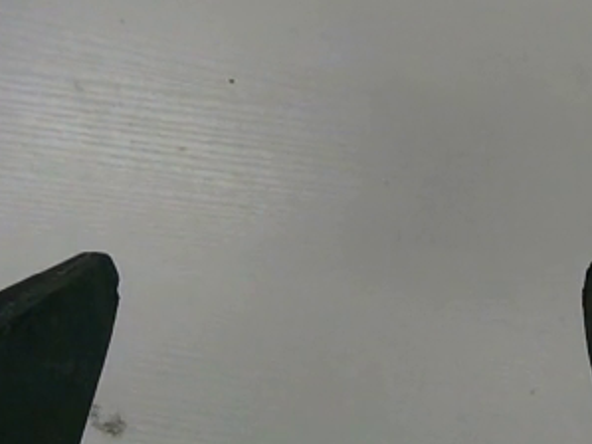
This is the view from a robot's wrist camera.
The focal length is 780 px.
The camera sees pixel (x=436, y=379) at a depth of 37.2cm.
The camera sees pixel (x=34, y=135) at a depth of 37.9cm.
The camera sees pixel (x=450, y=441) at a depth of 36.6cm.
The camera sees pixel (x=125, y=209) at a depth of 37.6cm.
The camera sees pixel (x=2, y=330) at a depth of 11.0cm.
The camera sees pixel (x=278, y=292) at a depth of 37.4cm.
